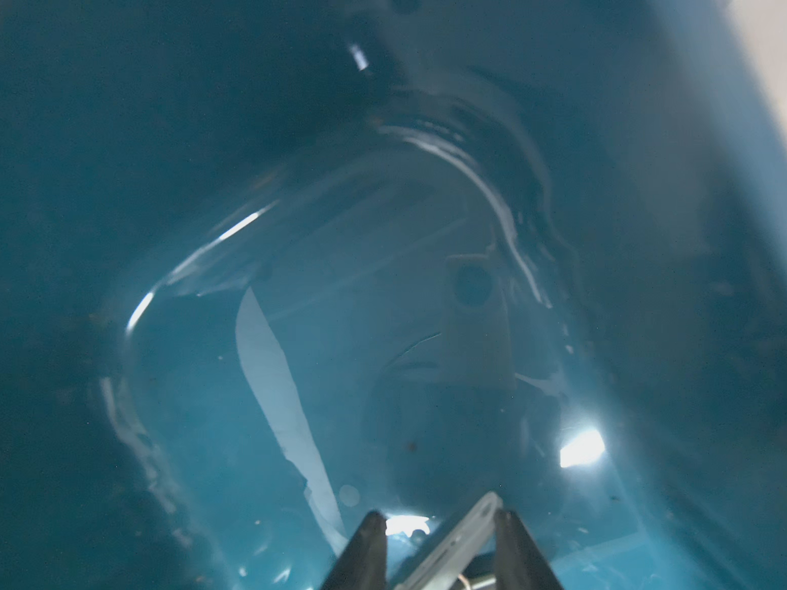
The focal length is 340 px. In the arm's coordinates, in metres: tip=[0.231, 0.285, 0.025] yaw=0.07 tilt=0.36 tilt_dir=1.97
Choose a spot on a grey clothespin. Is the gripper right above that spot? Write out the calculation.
Grey clothespin: at (453, 547)
Going straight down, the gripper lands at: (451, 484)
Error right in the image ≈ 0.002 m
Error up in the image ≈ -0.016 m
Image right, in the arm's axes = (cos(yaw), sin(yaw)) = (cos(0.07), sin(0.07)) = (0.998, 0.070)
Image up, in the arm's axes = (-sin(yaw), cos(yaw)) = (-0.070, 0.998)
Move = error right · image right + error up · image up = 0.002 · (0.998, 0.070) + (-0.016) · (-0.070, 0.998) = (0.003, -0.016) m
Target = tip + move = (0.231, 0.285) + (0.003, -0.016) = (0.234, 0.269) m
Length of the move = √(0.003² + (-0.016)²) = 0.016 m
Lined up (within 0.02 m)? 0.016 < 0.02, so yes
